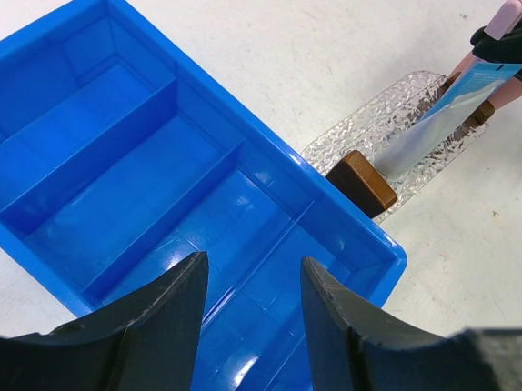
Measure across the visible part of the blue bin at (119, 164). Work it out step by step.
Physical size: about 19.7 cm
Edges: (74, 313), (253, 115)
Apparent size = sqrt((253 - 74)^2 + (313 - 115)^2) = 267 px
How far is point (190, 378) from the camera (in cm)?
12.2
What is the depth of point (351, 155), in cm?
31.8
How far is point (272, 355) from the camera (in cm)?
32.7
